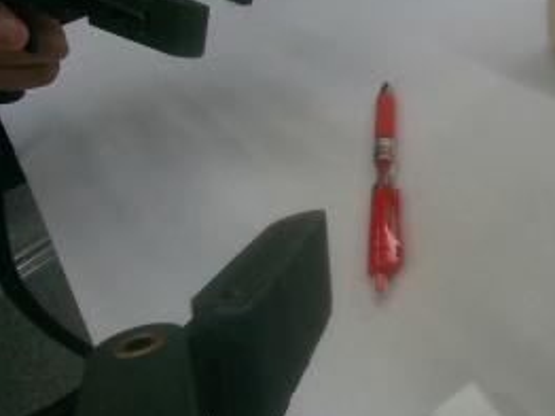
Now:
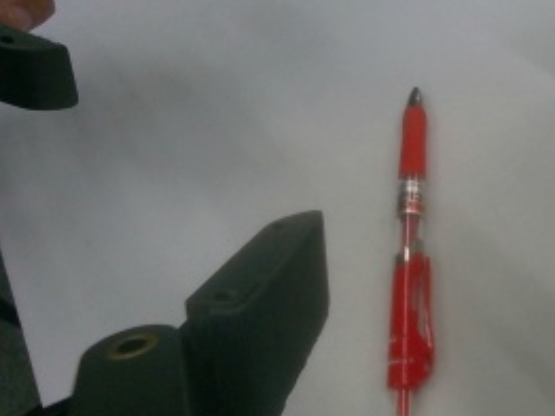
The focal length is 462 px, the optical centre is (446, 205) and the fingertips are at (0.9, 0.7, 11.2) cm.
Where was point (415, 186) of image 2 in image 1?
[387, 142]
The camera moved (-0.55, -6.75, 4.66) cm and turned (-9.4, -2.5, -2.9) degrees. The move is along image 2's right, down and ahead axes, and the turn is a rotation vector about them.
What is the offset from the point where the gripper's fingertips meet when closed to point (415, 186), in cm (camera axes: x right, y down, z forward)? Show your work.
Match in image 1: (387, 142)
Lens distortion: small
Corrected for the turn = (387, 142) rotated by (9.4, 2.5, 2.9) degrees = (411, 60)
Parallax in y = 60 - 186 = -126 px
Pixels from centre = 60 - 205 = -145 px
Depth = (focal length * move down - pixels from centre * move ahead) / parallax = (462 * (-6.75) - (-145) * 4.66) / (-126) = (-3118.5 - (-675.7)) / (-126) = -2442.8 / (-126) = 19.4 cm
Right of the camera = (x - centre x) * depth / focal length = (415 - 446) * 19.4 / 462 = -1.3 cm
Down from the camera = (y - centre y) * depth / focal length = (186 - 205) * 19.4 / 462 = -0.8 cm
Offset = (right, down, depth) - fingertips = (-1.3, -0.8, 19.4) - (0.9, 0.7, 11.2) = (-2.2, -1.5, 8.2) cm
Would closing now pinch that exact spot? no
